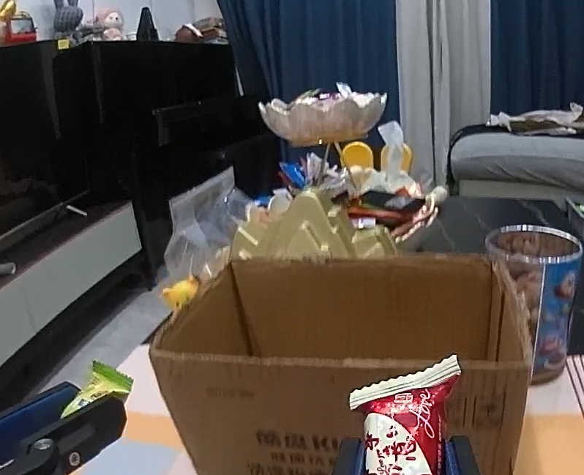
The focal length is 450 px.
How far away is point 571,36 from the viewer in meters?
2.123

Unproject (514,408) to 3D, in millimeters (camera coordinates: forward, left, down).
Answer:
(206, -117, 89)

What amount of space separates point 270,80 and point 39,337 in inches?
79.77

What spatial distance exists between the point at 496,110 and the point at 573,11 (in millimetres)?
817

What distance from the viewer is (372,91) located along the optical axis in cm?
256.5

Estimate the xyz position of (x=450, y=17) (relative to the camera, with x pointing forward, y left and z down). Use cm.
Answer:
(233.8, -83.1, -134.6)

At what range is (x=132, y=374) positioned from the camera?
537mm

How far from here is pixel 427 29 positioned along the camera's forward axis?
237.6 centimetres

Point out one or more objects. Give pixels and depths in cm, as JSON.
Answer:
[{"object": "glossy red snack packet", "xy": [407, 462], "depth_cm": 9.5}]

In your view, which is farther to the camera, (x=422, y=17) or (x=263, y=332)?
(x=422, y=17)

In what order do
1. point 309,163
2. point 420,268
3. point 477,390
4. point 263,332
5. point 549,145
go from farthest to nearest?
point 549,145 → point 309,163 → point 263,332 → point 420,268 → point 477,390

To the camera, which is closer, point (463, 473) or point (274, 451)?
point (463, 473)

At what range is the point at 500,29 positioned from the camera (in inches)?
89.47

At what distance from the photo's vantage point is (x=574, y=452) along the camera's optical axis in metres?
0.291

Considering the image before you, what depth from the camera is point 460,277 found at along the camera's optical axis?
0.339 meters

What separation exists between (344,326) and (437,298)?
85 mm

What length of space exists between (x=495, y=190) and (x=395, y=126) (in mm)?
1173

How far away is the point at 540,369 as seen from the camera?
37.9 cm
